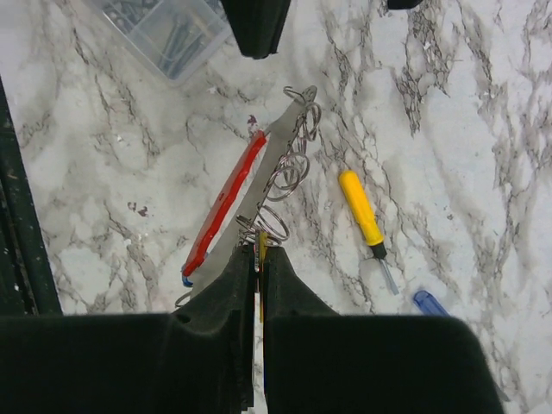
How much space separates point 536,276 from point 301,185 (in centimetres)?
32.3

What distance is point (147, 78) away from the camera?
305 millimetres

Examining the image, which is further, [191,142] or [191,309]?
[191,142]

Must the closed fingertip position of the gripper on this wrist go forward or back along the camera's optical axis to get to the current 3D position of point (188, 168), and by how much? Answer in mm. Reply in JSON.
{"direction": "forward", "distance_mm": 174}

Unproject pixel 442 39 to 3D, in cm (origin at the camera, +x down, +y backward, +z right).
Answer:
(-17.6, -34.6, 16.9)

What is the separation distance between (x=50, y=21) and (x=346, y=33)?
0.265 m

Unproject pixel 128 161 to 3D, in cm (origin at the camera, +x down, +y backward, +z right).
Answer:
(-4.4, -31.3, -13.9)

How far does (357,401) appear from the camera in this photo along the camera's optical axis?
0.029 m

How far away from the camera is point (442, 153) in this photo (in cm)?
36.6

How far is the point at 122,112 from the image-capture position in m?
0.306

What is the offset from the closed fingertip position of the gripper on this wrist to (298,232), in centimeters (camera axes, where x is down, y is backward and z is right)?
(0.4, -20.2, 2.7)

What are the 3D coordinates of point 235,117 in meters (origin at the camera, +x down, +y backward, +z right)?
(-0.088, -0.323, -0.041)

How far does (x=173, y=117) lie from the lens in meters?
0.314

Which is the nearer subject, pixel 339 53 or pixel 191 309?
pixel 191 309

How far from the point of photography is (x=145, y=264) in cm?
33.0

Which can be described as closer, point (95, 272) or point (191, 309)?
point (191, 309)

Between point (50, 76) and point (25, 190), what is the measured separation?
0.104 metres

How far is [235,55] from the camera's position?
314 mm

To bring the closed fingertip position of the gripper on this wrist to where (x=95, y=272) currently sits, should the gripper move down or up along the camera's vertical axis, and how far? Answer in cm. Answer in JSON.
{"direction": "down", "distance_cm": 4.1}

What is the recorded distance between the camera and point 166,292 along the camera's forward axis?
338 mm

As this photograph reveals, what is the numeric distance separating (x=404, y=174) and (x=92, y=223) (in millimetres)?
317

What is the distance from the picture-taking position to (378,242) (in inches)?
13.80

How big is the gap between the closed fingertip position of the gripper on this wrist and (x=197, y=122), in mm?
209

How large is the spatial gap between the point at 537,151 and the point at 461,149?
100 mm

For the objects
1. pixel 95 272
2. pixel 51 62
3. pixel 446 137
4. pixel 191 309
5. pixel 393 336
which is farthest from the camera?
pixel 446 137

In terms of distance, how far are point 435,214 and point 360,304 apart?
13.0 cm

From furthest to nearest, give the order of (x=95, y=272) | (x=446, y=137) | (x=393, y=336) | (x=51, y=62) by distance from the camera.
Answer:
(x=446, y=137) → (x=95, y=272) → (x=51, y=62) → (x=393, y=336)
